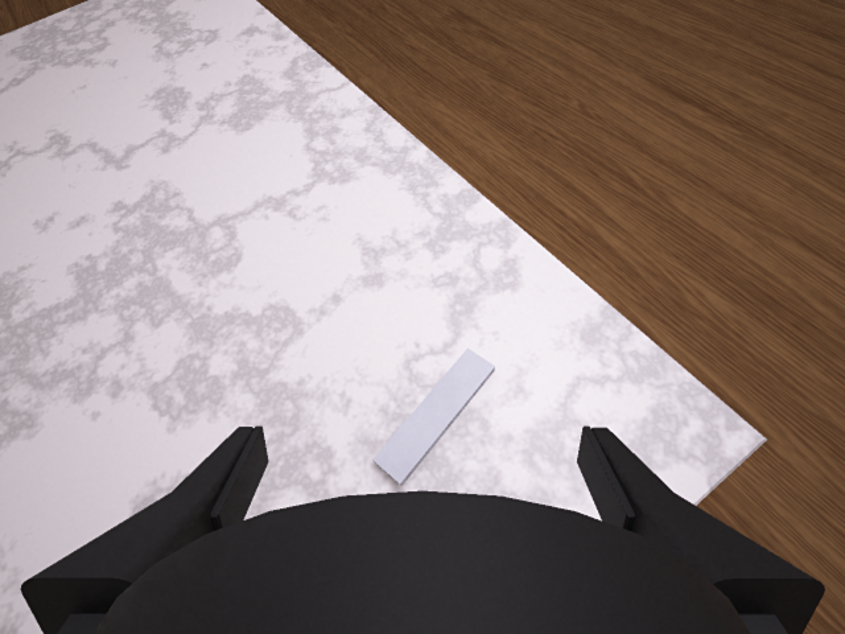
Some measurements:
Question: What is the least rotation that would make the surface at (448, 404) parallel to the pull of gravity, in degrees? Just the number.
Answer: 90

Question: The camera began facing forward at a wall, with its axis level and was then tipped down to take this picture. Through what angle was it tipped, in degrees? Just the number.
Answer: 59

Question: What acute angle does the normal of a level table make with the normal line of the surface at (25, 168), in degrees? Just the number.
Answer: 0

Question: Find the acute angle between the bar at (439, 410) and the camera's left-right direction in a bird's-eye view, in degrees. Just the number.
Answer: 50

